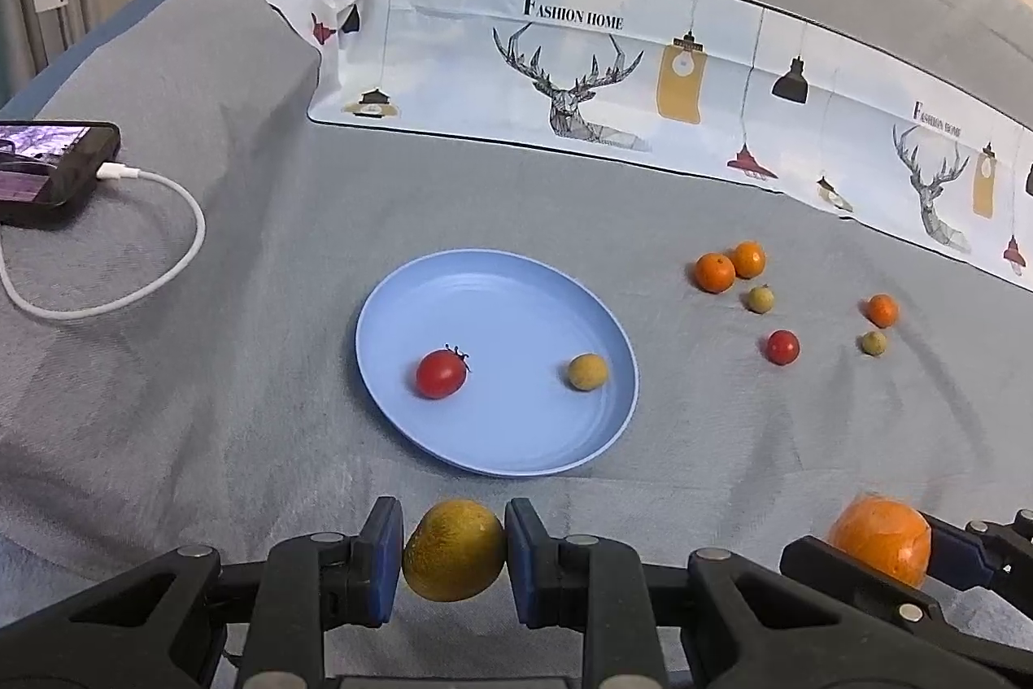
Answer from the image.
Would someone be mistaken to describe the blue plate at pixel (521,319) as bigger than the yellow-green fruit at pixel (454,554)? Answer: no
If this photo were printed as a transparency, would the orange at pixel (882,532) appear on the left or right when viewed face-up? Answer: right
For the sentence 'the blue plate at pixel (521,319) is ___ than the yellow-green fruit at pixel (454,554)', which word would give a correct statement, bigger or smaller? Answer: bigger
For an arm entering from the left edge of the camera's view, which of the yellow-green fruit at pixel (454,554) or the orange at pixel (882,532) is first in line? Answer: the yellow-green fruit
